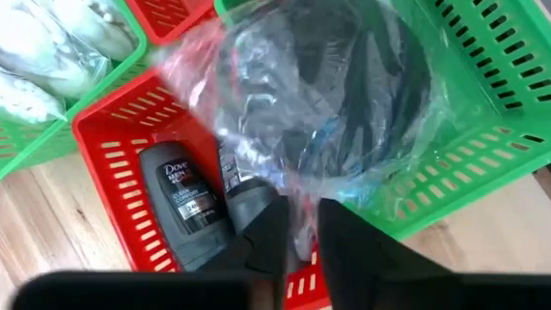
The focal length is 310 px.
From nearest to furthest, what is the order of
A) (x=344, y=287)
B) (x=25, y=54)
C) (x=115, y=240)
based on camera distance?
(x=344, y=287)
(x=25, y=54)
(x=115, y=240)

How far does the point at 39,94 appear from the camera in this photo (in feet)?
0.595

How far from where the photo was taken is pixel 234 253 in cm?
6.5

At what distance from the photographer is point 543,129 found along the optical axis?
151 millimetres

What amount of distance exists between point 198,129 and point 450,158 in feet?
0.544

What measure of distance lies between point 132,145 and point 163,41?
0.265 ft

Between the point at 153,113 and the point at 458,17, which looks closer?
the point at 458,17

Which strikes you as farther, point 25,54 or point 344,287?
point 25,54

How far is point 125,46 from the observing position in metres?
0.191

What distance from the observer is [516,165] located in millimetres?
139

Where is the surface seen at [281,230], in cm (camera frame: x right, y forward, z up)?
(0.1, 7.8, -1.8)

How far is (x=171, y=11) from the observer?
20.0 centimetres

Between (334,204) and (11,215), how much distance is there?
315 millimetres

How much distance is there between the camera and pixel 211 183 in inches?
8.91

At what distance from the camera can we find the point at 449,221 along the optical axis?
0.197m

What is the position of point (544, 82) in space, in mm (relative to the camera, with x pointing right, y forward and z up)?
(125, 146, 34)

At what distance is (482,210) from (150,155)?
0.213 metres

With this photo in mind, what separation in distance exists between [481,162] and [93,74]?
8.81 inches

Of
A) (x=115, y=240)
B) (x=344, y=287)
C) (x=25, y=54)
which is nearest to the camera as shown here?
(x=344, y=287)

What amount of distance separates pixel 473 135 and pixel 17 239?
37.0 cm

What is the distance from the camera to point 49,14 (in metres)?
0.171

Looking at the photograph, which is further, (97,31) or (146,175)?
(146,175)

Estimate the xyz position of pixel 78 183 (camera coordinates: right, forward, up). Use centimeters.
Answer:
(-16.4, 25.9, -2.3)
